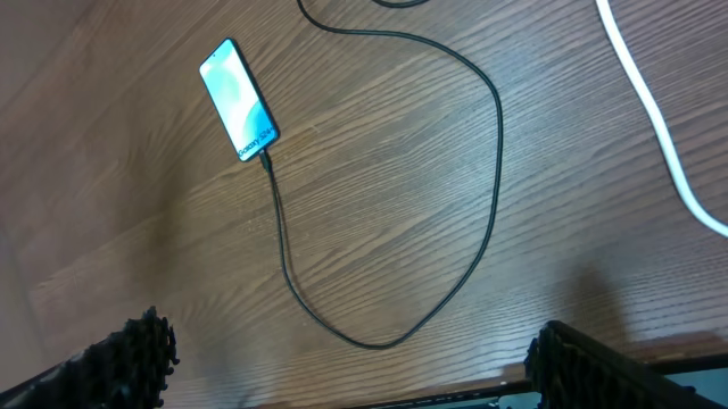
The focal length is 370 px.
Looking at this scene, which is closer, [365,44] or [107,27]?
[365,44]

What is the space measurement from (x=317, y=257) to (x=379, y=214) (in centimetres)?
10.7

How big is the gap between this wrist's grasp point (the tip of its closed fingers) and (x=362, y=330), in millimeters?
393

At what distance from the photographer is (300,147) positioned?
47.5 centimetres

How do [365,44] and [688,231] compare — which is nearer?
[688,231]

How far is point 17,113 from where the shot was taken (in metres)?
0.78

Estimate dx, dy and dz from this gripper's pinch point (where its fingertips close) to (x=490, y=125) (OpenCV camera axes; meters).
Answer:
(0.132, -0.113, 0.278)

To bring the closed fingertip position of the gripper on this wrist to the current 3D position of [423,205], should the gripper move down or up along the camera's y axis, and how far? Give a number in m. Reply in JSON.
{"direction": "up", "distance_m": 0.032}

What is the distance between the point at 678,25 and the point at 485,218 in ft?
0.74

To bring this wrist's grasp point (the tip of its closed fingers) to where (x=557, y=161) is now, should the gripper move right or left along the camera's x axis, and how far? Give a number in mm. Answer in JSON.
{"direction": "right", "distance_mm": 188}

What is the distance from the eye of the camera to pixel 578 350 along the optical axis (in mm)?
79

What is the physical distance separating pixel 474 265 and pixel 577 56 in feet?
0.73

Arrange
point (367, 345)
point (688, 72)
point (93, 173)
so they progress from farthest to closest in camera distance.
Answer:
1. point (93, 173)
2. point (367, 345)
3. point (688, 72)

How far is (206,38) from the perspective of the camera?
20.64 inches

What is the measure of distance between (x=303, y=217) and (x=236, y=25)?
277mm

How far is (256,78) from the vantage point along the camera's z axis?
0.49m

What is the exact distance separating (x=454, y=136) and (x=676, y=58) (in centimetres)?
19.1

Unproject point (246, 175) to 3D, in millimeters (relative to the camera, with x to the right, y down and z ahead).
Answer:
(-161, -39, 520)

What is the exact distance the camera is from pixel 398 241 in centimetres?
43.2

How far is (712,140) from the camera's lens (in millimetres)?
300

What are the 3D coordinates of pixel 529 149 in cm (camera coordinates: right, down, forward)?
(16.5, -5.2, 36.0)

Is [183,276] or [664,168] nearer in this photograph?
[664,168]

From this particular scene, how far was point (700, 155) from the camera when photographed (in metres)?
0.30

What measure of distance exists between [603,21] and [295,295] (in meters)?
0.46

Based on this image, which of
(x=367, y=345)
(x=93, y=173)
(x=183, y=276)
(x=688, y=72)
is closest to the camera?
(x=688, y=72)

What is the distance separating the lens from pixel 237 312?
560 millimetres

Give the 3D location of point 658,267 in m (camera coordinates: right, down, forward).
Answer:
(0.265, 0.058, 0.326)
